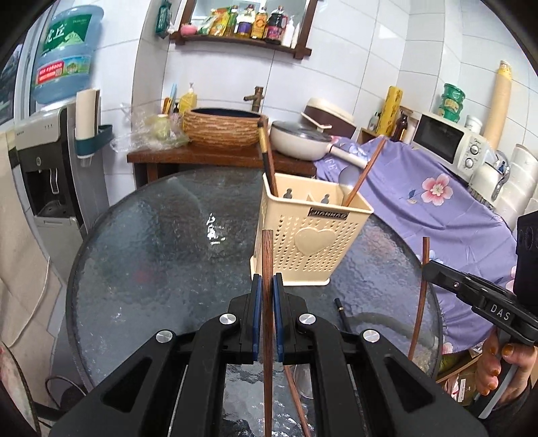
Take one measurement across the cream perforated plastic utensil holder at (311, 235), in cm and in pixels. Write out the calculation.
Real span ≈ 16.8 cm
Opposite edges: (304, 285), (320, 180)
Apparent span = √((320 − 304)² + (285 − 180)²) = 106 px
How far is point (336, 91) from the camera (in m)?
1.04
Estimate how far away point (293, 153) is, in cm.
83.4
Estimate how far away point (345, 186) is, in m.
0.28
